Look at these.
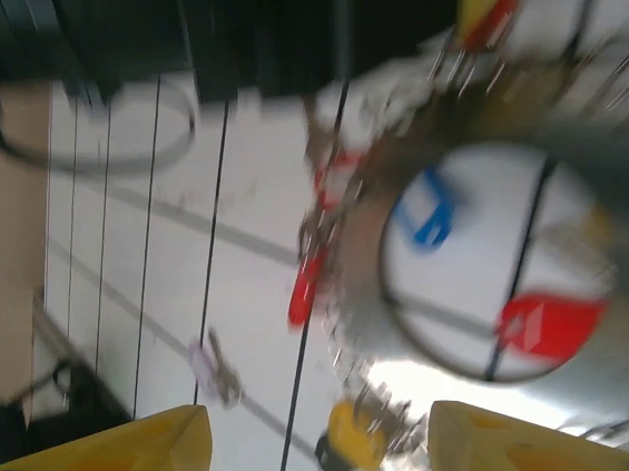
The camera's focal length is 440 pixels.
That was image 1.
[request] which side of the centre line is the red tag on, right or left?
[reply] right
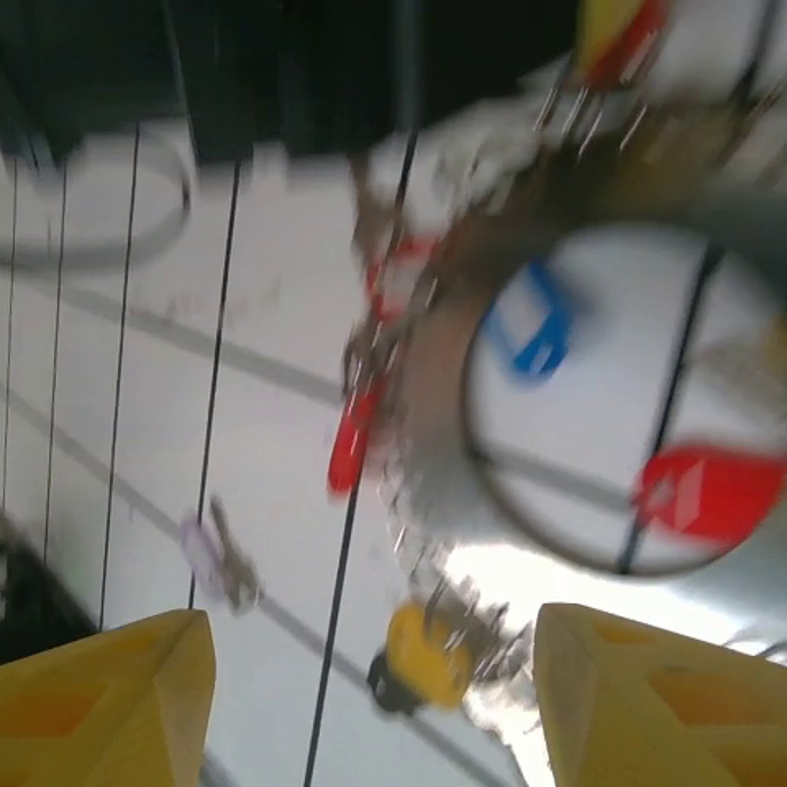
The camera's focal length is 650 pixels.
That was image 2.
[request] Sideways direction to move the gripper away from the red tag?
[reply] left
